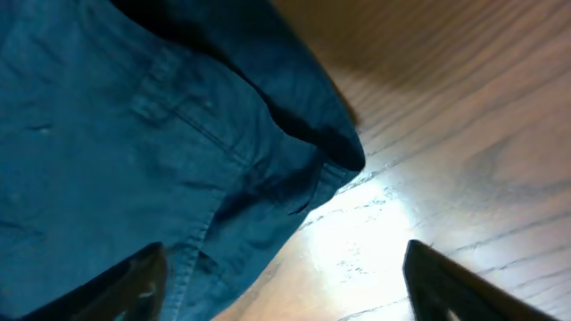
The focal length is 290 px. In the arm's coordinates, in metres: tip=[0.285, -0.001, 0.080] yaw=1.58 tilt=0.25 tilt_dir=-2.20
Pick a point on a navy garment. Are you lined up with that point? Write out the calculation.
Navy garment: at (179, 141)
Spot straight below the gripper: (311, 181)
Offset right in the picture ≈ -0.086 m
Offset up in the picture ≈ 0.019 m
Picture right, in the arm's axes = (cos(yaw), sin(yaw)) = (cos(1.58), sin(1.58)) = (-0.009, 1.000)
Picture up, in the arm's axes = (-sin(yaw), cos(yaw)) = (-1.000, -0.009)
Move = offset right · picture right + offset up · picture up = -0.086 · (-0.009, 1.000) + 0.019 · (-1.000, -0.009) = (-0.018, -0.086) m
New position = tip + move = (0.285, -0.001) + (-0.018, -0.086) = (0.267, -0.087) m
Distance to move = √((-0.018)² + (-0.086)²) = 0.088 m
Lined up (within 0.02 m)? 0.088 ≥ 0.02, so no
